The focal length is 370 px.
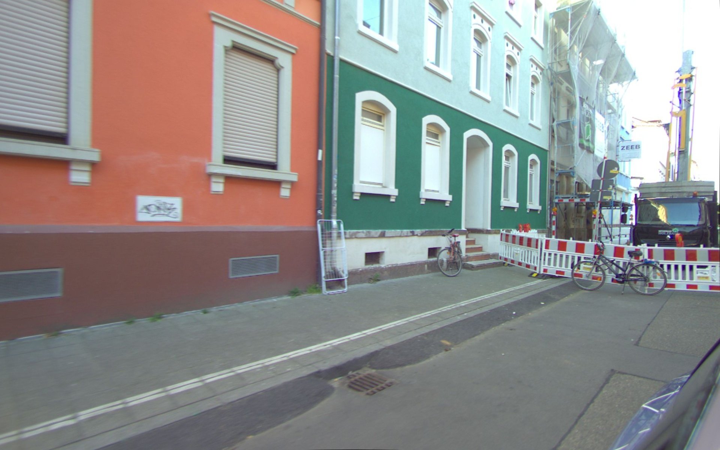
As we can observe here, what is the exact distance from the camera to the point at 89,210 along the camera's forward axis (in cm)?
444

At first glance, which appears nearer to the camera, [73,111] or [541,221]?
[73,111]

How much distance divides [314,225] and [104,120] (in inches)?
136

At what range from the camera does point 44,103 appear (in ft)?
13.8

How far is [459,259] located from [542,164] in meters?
7.89

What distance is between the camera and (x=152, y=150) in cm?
492

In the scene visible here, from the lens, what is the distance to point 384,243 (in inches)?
322

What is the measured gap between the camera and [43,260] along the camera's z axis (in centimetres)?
404

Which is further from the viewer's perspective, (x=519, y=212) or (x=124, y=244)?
(x=519, y=212)

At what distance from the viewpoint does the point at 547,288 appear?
27.0ft

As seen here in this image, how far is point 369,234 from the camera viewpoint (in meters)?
7.74

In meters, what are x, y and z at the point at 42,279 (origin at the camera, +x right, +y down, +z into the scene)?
(-3.40, 0.62, 4.05)

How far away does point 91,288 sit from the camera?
4343mm

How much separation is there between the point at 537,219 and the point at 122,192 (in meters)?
14.4

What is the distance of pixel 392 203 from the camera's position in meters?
8.39

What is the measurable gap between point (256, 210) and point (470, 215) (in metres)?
8.34

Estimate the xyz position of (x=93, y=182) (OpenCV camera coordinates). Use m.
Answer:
(-3.13, -0.44, 4.46)

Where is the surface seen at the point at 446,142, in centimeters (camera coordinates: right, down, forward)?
(246, -202, 1001)

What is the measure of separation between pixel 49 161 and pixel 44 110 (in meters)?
0.57

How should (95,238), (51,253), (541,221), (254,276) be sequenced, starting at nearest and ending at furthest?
(51,253), (95,238), (254,276), (541,221)

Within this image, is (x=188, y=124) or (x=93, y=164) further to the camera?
(x=188, y=124)

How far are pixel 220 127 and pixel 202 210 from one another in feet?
4.03

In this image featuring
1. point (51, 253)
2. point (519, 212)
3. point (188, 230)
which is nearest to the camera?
point (51, 253)
